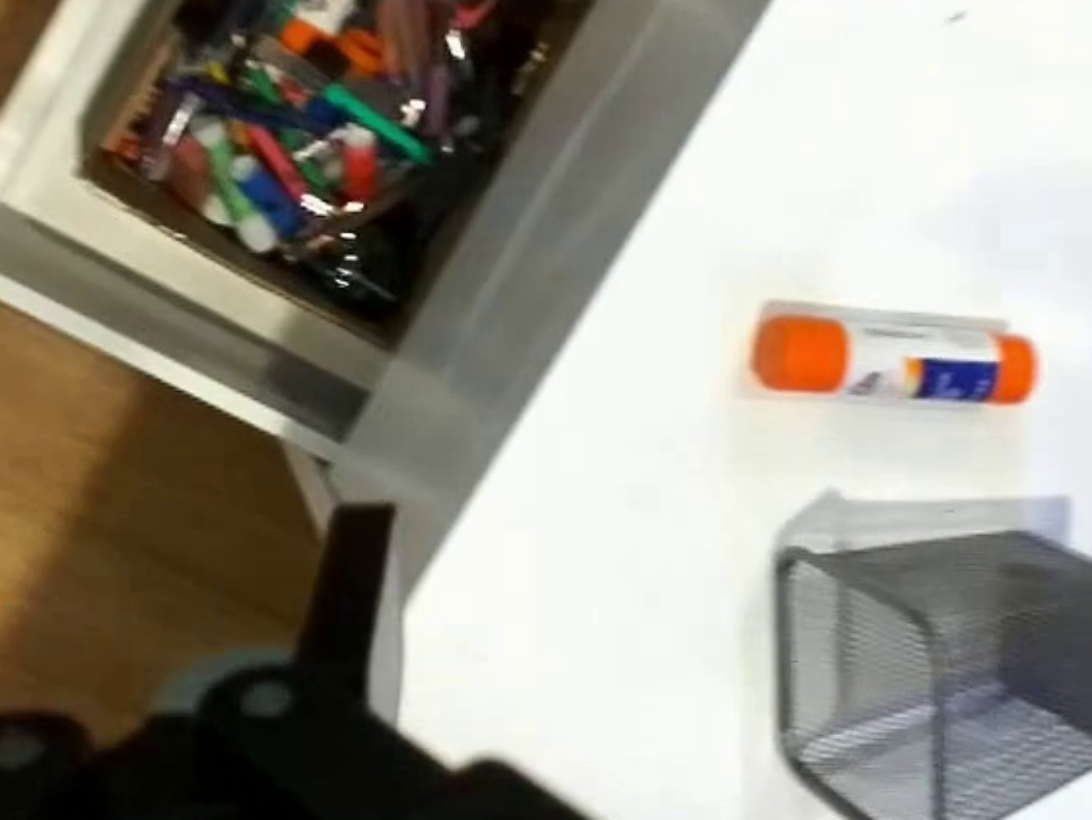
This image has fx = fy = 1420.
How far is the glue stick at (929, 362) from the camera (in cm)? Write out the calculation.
True size ≈ 10.4 cm
Edge pixels: (755, 344), (1034, 373)
Size in the image = √((1034 − 755)² + (373 − 344)²) = 281 px
Distance from the camera = focal length × true size ÷ size in the image = 1420 × 10.4 ÷ 281 = 52.6 cm
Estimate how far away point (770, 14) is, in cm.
50.0
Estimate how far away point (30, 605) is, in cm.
120.6
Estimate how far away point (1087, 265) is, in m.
0.548
